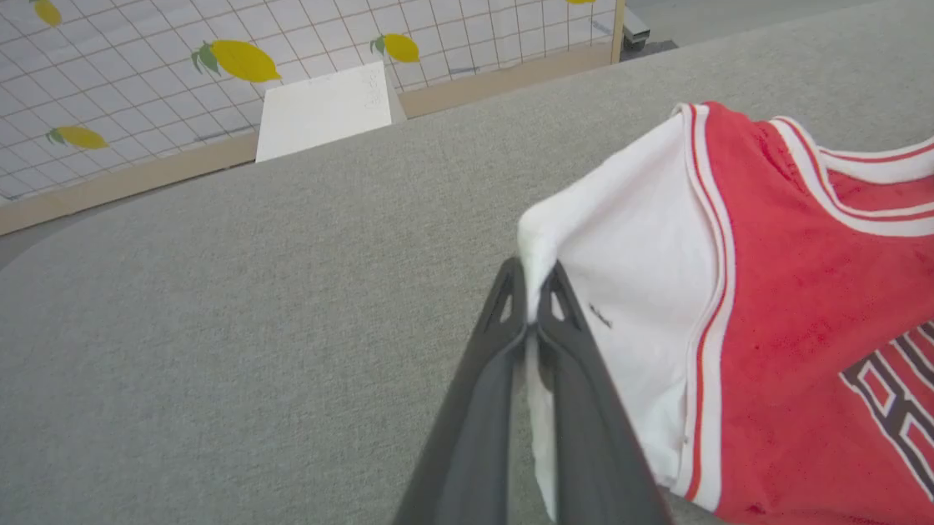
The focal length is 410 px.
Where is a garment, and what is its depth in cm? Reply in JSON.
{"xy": [774, 257], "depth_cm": 18.8}
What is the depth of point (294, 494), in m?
0.170
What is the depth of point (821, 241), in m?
0.195
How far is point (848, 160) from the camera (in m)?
0.226
